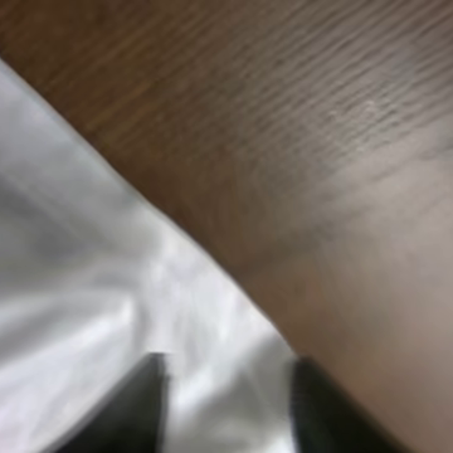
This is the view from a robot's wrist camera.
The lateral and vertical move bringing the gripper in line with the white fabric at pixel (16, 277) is 5.4 cm to the left and 1.5 cm up.
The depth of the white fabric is 10.6 cm.
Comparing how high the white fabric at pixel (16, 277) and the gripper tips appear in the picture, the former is higher.
